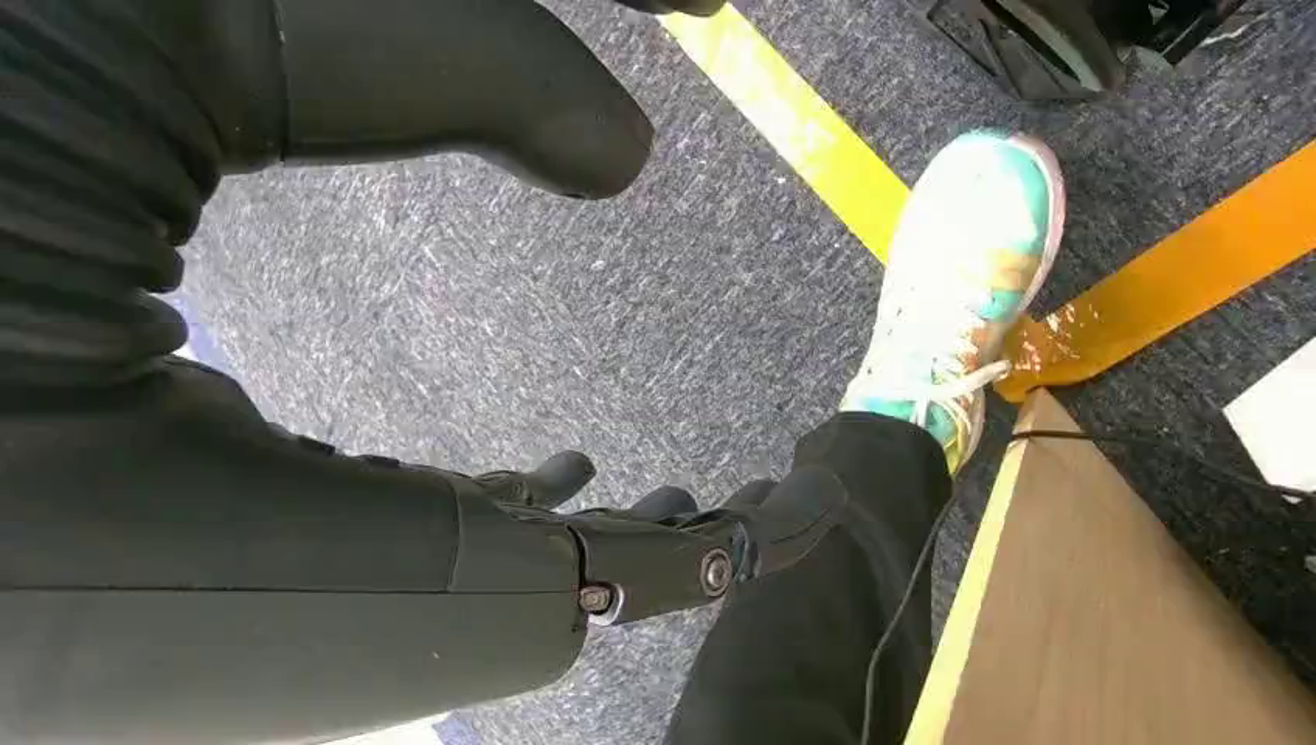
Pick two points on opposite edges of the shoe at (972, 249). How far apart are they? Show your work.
Actual size: about 20.7 cm
Opposite edges: (905, 419), (1018, 136)
Size in pixels = sqrt((1018 - 905)^2 + (419 - 136)^2) = 305 px
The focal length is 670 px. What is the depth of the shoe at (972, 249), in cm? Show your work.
Distance from the camera = focal length * actual size / size in pixels = 670 * 20.7 / 305 = 45.5 cm
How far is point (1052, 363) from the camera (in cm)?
57.2
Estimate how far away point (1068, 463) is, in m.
0.48
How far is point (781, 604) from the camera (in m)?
0.44
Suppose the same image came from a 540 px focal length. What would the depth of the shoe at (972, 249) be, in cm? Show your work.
Distance from the camera = focal length * actual size / size in pixels = 540 * 20.7 / 305 = 36.6 cm
